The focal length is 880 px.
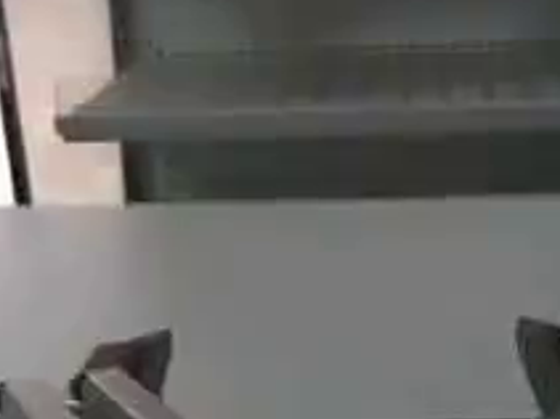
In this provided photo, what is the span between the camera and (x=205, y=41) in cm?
152.7

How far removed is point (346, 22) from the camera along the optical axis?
1.48 m

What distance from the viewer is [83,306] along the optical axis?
0.50m

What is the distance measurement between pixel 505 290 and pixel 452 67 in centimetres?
88.5

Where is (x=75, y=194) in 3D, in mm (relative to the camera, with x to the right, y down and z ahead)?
(-412, -31, 1811)

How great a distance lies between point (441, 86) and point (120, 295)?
2.642ft

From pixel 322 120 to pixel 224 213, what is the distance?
21.47 inches

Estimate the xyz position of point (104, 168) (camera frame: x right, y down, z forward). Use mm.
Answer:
(-342, -82, 1751)

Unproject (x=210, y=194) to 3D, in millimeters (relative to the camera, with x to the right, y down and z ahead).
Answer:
(-121, -27, 1582)

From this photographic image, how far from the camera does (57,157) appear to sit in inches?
71.54

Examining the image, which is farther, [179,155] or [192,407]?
[179,155]

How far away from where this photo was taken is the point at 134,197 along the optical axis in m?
1.61

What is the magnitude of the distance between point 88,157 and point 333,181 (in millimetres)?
527

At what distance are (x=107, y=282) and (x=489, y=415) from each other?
0.828 ft

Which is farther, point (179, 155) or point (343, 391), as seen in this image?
point (179, 155)

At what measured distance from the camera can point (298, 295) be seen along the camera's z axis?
1.623 feet

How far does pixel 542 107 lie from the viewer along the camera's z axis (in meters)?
1.11

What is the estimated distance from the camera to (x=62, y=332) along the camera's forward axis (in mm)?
474

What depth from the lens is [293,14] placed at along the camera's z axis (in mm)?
1489

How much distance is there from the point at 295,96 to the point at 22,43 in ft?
2.63
